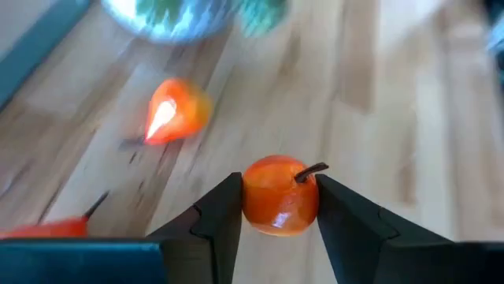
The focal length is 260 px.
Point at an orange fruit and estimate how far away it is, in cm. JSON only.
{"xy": [280, 189], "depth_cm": 8.9}
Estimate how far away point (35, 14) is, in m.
0.143
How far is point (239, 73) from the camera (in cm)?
17.8
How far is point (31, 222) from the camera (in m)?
0.113
